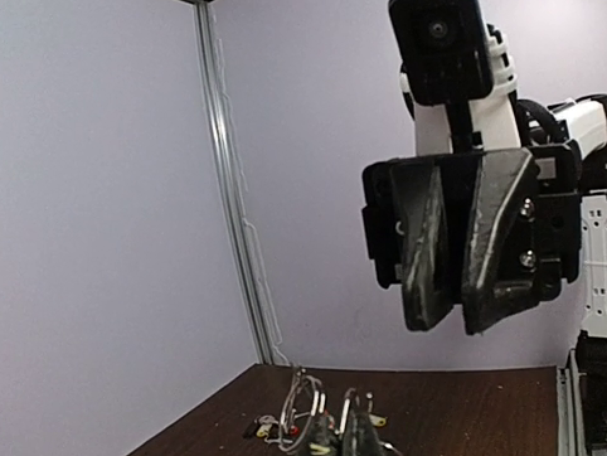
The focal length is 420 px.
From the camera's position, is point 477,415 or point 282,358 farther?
point 282,358

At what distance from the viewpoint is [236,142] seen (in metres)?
1.015

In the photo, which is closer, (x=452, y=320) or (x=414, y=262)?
(x=414, y=262)

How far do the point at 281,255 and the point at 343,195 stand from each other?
222 millimetres

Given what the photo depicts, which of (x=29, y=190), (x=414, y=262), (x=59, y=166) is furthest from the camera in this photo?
(x=59, y=166)

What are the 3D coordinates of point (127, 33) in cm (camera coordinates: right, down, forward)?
(-38.5, -41.1, 79.4)

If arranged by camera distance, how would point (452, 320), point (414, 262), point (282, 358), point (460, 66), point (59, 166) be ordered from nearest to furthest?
point (414, 262) → point (460, 66) → point (59, 166) → point (452, 320) → point (282, 358)

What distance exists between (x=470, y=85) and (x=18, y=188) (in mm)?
690

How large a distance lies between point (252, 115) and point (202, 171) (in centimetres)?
17.9

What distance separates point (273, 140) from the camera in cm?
95.8

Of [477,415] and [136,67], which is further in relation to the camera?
[136,67]

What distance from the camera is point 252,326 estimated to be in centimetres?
106.7

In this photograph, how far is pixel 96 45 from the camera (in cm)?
72.5

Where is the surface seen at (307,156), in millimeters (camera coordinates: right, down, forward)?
(9, -156, 922)

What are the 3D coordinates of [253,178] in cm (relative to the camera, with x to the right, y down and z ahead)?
(-12.0, -11.8, 100.6)

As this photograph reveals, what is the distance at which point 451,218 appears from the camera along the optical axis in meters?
0.174

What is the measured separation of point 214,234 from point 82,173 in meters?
0.371

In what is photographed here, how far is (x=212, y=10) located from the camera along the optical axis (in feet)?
3.222

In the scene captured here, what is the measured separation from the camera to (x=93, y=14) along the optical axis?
2.350ft

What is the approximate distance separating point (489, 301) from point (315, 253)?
0.850 metres

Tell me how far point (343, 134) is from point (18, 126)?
2.065 feet

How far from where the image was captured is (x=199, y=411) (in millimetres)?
827

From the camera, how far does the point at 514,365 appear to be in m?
0.746
